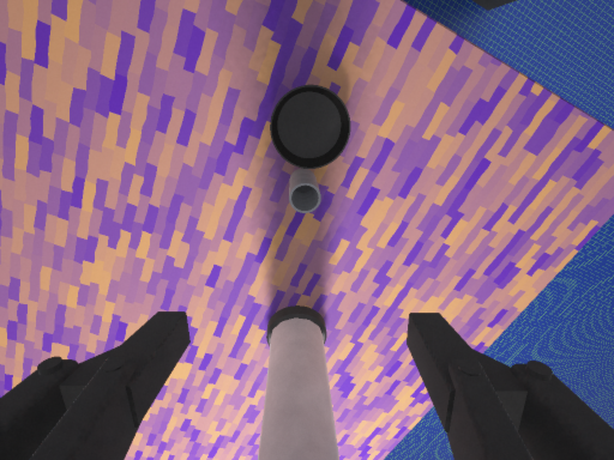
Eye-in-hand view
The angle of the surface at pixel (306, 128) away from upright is 90 degrees.
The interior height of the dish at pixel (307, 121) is 2.1 cm.
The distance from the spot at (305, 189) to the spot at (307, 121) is 7.9 cm.
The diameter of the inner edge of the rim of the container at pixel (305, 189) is 2.8 cm.
